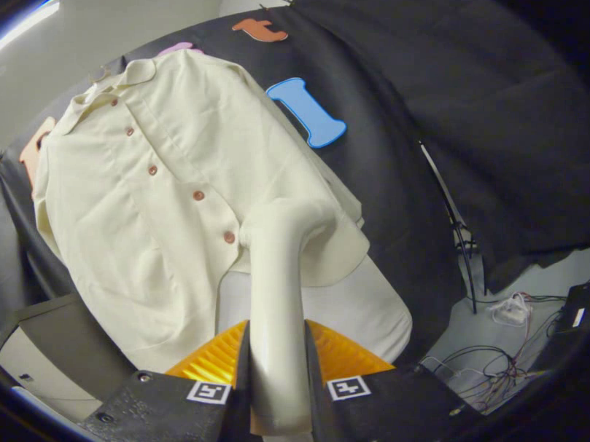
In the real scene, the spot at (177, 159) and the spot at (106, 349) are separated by 34.4 cm, point to point.
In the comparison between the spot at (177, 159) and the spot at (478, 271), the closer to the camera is the spot at (177, 159).
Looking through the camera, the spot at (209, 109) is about 31.2 cm away.
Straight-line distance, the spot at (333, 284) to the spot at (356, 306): 4.7 cm.
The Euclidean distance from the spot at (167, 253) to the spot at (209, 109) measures 25.0 cm.
